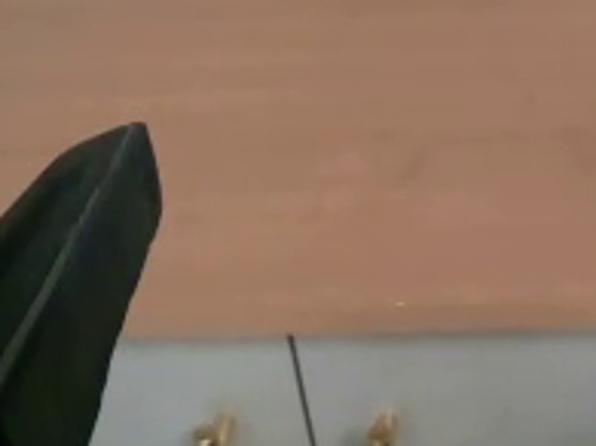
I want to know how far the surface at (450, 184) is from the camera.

0.47 meters

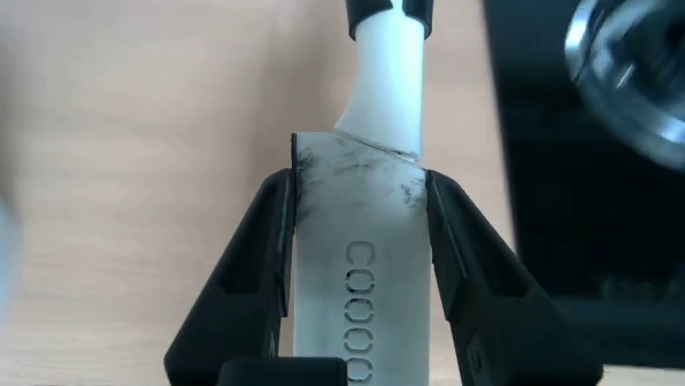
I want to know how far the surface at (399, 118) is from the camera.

0.14 meters

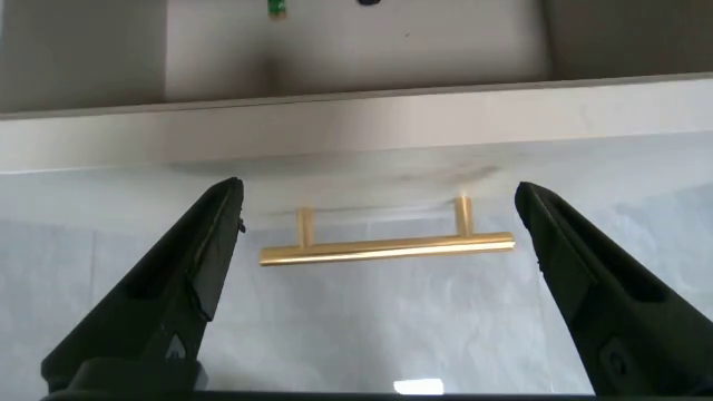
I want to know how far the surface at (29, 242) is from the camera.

0.74 meters

